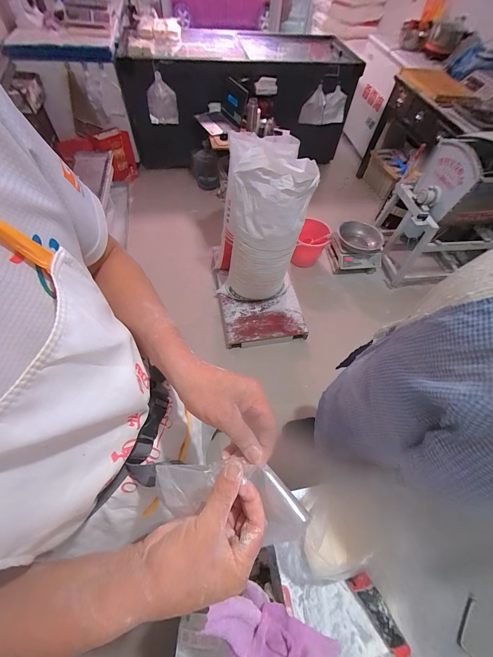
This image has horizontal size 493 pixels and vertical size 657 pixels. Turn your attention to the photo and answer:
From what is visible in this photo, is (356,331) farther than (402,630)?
Yes

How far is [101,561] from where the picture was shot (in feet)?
0.831

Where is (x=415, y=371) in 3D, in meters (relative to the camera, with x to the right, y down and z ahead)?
(0.245, 0.063, 0.376)

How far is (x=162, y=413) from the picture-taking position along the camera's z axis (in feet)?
1.231

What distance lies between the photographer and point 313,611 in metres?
0.498

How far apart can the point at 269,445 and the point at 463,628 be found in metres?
0.619

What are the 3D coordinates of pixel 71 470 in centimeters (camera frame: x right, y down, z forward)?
(-16.1, 13.1, 23.9)

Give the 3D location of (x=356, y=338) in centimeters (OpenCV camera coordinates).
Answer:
(72.2, 6.4, 171.0)

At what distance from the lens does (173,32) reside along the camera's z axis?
187.7 cm

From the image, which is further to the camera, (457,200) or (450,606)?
(457,200)

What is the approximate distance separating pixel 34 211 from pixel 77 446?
0.683 feet

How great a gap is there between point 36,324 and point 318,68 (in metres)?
2.716

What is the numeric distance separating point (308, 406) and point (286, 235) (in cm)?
99.3

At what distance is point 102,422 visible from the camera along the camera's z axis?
0.852 feet

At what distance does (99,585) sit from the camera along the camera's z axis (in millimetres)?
230

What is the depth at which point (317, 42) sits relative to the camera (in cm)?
191.8

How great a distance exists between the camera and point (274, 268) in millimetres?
1478

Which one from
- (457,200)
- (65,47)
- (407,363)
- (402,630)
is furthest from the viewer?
(65,47)

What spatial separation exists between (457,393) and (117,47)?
2.880 m

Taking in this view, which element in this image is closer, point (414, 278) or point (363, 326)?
point (363, 326)

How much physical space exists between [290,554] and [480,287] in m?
0.592

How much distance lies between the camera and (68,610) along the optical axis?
0.720 ft

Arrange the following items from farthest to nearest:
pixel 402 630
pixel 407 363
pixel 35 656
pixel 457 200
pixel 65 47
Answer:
pixel 65 47, pixel 457 200, pixel 402 630, pixel 407 363, pixel 35 656
